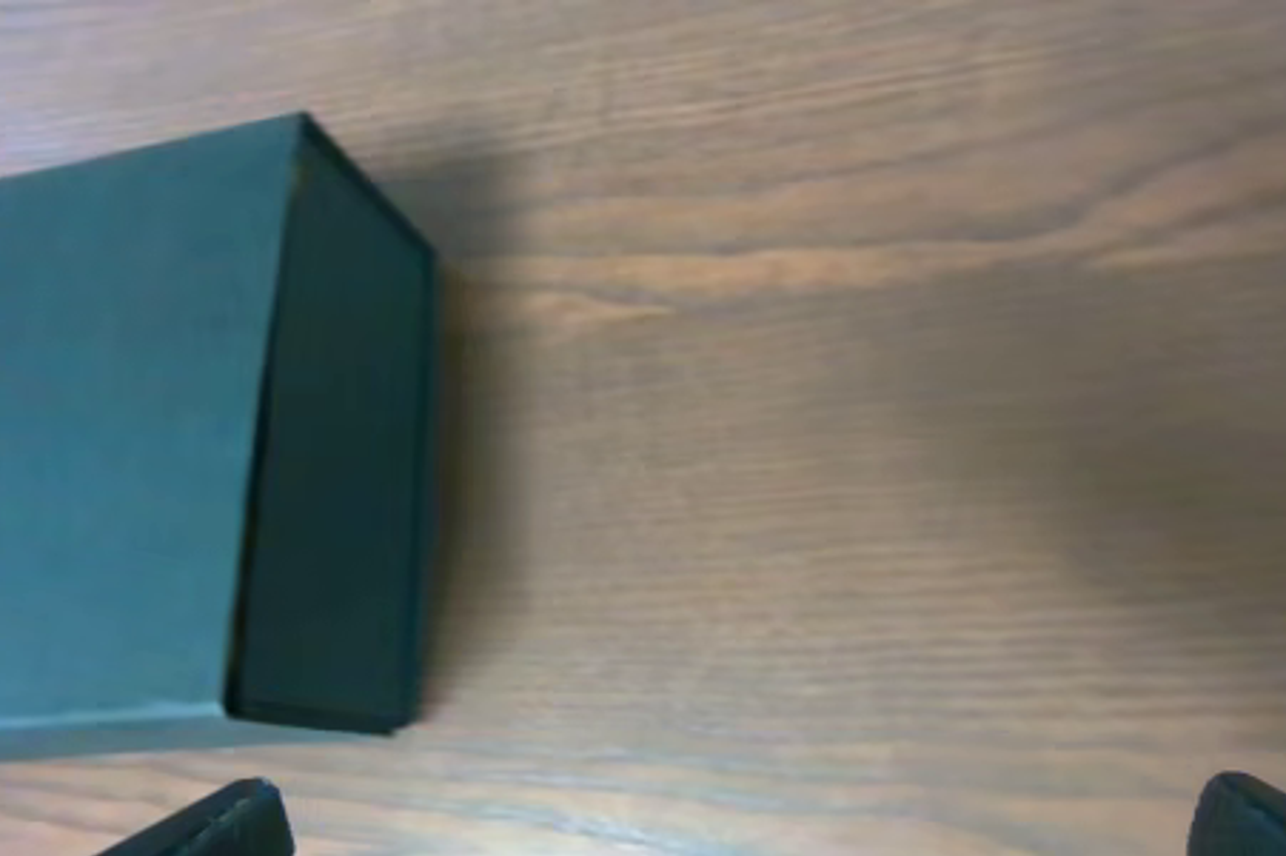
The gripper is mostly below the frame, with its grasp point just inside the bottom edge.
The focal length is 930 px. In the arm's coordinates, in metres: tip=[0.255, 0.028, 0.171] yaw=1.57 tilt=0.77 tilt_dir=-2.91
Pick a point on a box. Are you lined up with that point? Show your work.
Box: pixel (41, 455)
Going straight down, the gripper lands at: (874, 826)
Error right in the picture ≈ -0.219 m
Error up in the picture ≈ 0.097 m
Picture right, in the arm's axes = (cos(yaw), sin(yaw)) = (cos(1.57), sin(1.57)) = (0.001, 1.000)
Picture up, in the arm's axes = (-sin(yaw), cos(yaw)) = (-1.000, 0.001)
Move = error right × picture right + error up × picture up = -0.219 × (0.001, 1.000) + 0.097 × (-1.000, 0.001) = (-0.097, -0.219) m
New position = tip + move = (0.255, 0.028) + (-0.097, -0.219) = (0.158, -0.191) m
Distance to move = √((-0.097)² + (-0.219)²) = 0.240 m
Lined up (within 0.02 m)? 0.240 ≥ 0.02, so no
